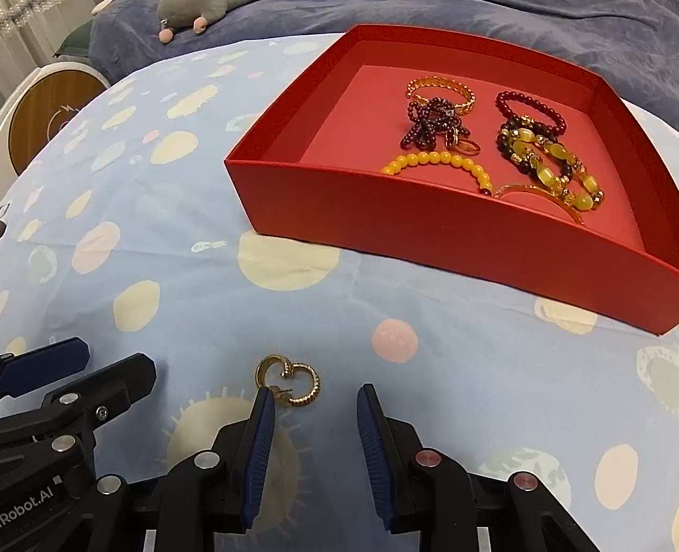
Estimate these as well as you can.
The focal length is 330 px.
Input: What is the depth value of the red tray @ (x=446, y=235), in m? Use a full sentence.
Output: Seen from the camera, the red tray @ (x=446, y=235) lies at a depth of 0.129 m.
Input: As seen in the photo, which lies farther from the camera: the point at (x=469, y=126) or the pale blue tablecloth @ (x=206, y=288)? Use a full sentence.
Output: As for the point at (x=469, y=126) and the pale blue tablecloth @ (x=206, y=288), the farther away is the point at (x=469, y=126).
Input: does the point at (x=81, y=412) exceed 0.035 m in distance from the camera
Output: yes
Input: The point at (x=111, y=194) is how far from the camera, in m? Use a full sentence.
Output: The point at (x=111, y=194) is at a depth of 0.224 m.
Input: Assess if the point at (x=303, y=404) is at a larger distance from the camera than the point at (x=258, y=239).
Output: no
